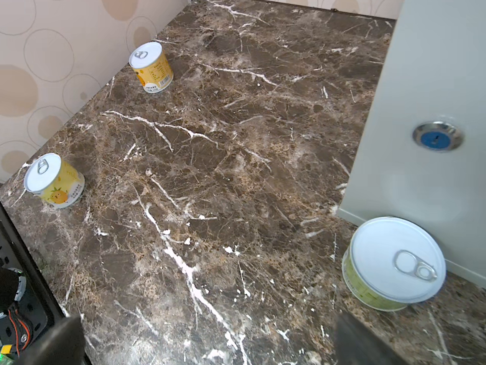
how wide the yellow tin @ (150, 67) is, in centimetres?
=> 7.0 centimetres
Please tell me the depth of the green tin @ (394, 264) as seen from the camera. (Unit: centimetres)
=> 24.1 centimetres
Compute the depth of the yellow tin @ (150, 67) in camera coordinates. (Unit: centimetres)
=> 52.2 centimetres
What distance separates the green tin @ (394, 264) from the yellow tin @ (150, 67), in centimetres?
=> 49.6 centimetres
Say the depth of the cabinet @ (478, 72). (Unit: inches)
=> 5.2 inches
